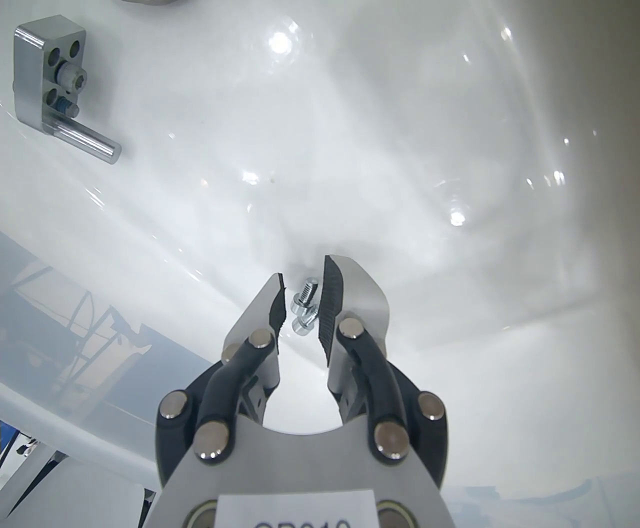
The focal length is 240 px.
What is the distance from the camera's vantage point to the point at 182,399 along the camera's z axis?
0.07 m

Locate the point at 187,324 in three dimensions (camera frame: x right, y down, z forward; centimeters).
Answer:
(-10.4, 5.1, 19.9)

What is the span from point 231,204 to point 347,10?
0.09 metres

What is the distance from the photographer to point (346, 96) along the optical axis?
8.7 cm

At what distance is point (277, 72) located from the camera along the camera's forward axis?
8.6cm

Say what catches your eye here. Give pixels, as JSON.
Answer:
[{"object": "metal bracket", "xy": [48, 79]}]

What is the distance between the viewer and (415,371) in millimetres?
175

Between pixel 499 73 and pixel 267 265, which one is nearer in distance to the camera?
pixel 499 73

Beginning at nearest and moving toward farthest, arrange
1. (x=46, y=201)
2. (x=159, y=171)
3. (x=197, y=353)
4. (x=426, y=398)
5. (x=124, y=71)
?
(x=426, y=398), (x=124, y=71), (x=159, y=171), (x=46, y=201), (x=197, y=353)

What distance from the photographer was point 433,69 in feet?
0.26

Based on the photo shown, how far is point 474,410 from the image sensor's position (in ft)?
0.62

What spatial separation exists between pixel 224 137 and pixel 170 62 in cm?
3.3

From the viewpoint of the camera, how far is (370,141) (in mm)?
95

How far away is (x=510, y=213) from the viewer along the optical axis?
101 mm

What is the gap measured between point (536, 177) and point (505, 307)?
7.1 cm

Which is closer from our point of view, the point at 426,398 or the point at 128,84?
the point at 426,398

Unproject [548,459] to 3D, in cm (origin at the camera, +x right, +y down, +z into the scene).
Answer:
(25.2, 20.8, 23.0)

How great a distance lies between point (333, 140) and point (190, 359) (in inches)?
9.29
